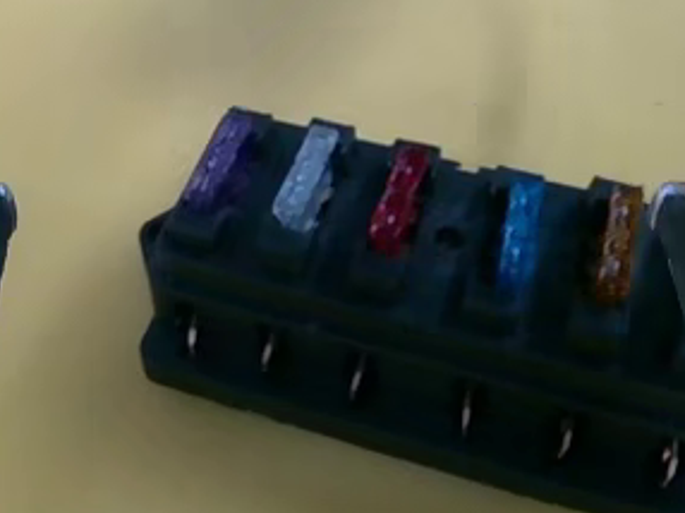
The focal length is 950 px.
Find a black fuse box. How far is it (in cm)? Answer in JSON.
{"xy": [542, 389], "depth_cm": 14.1}
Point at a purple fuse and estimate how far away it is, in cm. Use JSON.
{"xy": [211, 185], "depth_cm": 15.9}
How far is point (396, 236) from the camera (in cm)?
14.7
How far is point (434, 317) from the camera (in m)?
0.143
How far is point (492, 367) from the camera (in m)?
0.142
